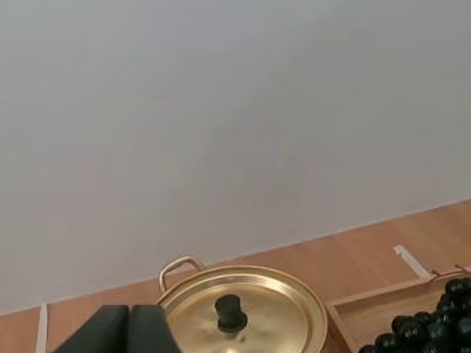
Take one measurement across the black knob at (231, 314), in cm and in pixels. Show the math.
Real span ≈ 3.4 cm
Endpoints: (228, 294), (234, 332)
Apparent span = sqrt((234 - 228)^2 + (332 - 294)^2) = 38 px
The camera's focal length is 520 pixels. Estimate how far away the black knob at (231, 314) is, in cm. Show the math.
Distance from the camera = focal length * real span / apparent span = 520 * 3.4 / 38 = 46.5 cm
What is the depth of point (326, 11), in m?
0.557
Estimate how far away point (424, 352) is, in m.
0.430
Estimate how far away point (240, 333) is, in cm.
45.9
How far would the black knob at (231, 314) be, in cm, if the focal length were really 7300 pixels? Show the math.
Distance from the camera = focal length * real span / apparent span = 7300 * 3.4 / 38 = 653.2 cm
